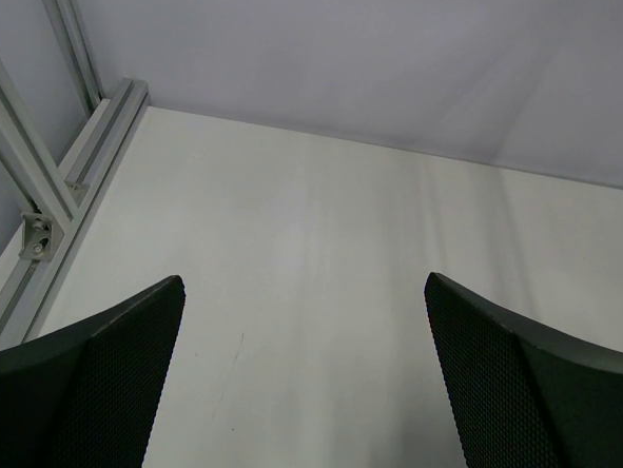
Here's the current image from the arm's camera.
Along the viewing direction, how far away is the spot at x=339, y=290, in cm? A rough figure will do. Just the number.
55
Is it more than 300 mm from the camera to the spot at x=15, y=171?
yes
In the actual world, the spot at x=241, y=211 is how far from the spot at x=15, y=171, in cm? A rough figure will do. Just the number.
28
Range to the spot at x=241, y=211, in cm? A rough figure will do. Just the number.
61
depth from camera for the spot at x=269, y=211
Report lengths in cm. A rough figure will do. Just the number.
61
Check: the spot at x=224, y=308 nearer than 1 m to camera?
yes
